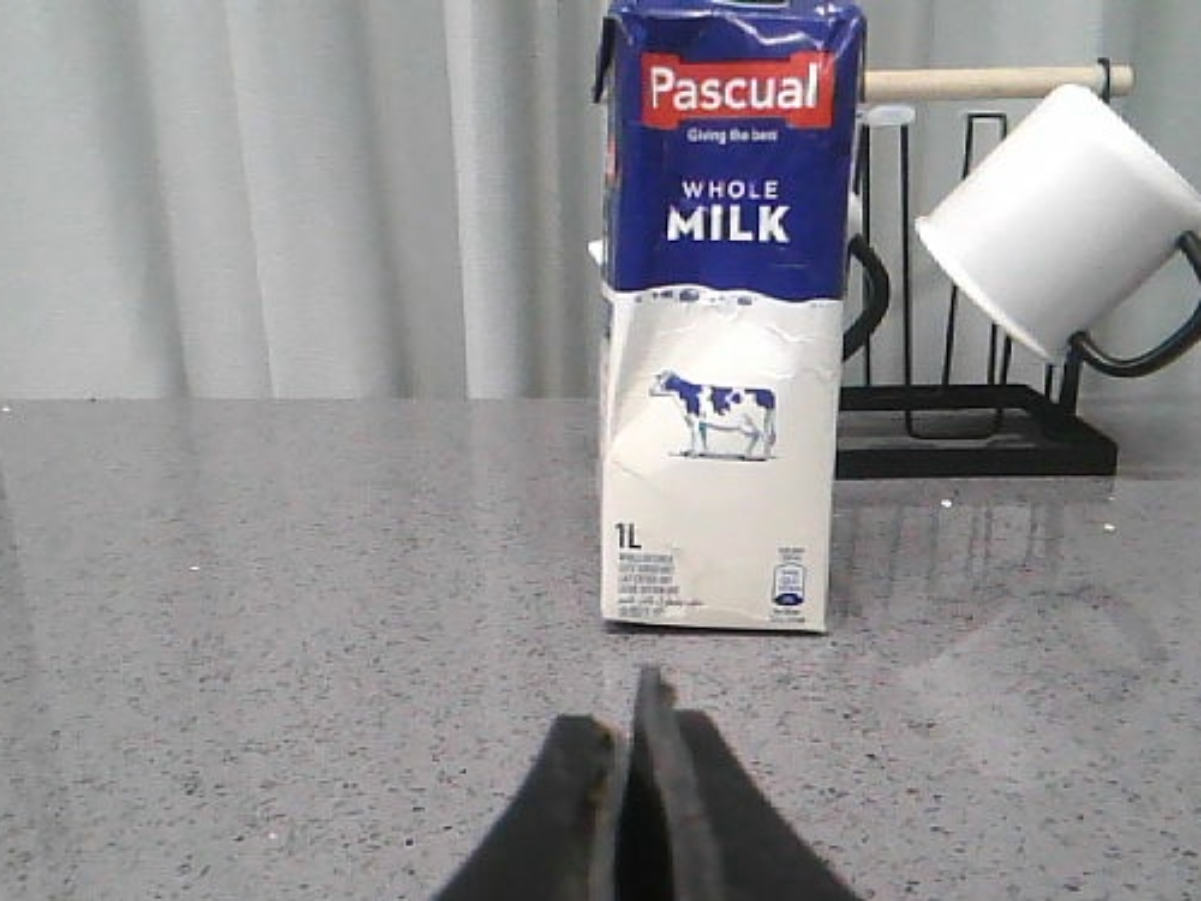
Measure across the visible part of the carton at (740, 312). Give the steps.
True span ≈ 7.0 cm
Endpoints: (606, 304), (841, 319)
Span in the image = sqrt((841 - 606)^2 + (319 - 304)^2) = 235 px
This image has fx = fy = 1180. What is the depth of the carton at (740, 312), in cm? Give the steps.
Distance from the camera = focal length * true span / span in the image = 1180 * 7.0 / 235 = 35.1 cm
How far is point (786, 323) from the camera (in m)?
0.353
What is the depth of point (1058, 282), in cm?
50.3
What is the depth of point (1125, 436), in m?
0.622
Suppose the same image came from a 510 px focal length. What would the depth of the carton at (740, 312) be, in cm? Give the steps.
Distance from the camera = focal length * true span / span in the image = 510 * 7.0 / 235 = 15.2 cm
